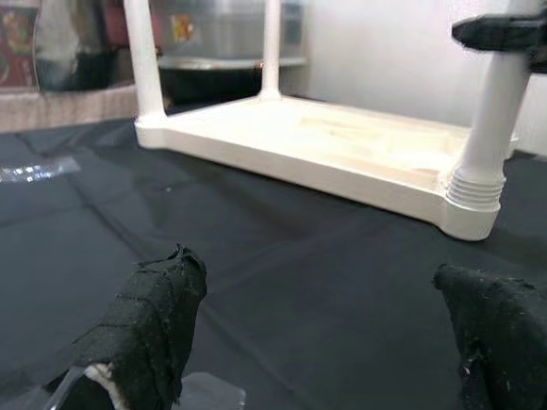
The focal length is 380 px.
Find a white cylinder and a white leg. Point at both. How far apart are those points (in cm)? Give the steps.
White cylinder: at (150, 103), depth ~ 54.9 cm
White leg: at (270, 91), depth ~ 77.4 cm
Offset in the image plane ~ 18.2 cm
Depth offset = 77.4 - 54.9 = 22.5 cm
Straight-line distance = sqrt(offset in the image plane**2 + depth offset**2) = sqrt(18.2**2 + 22.5**2) = 28.9 cm
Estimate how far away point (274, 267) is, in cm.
32.5
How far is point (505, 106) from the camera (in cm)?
33.8
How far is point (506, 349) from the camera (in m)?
0.07
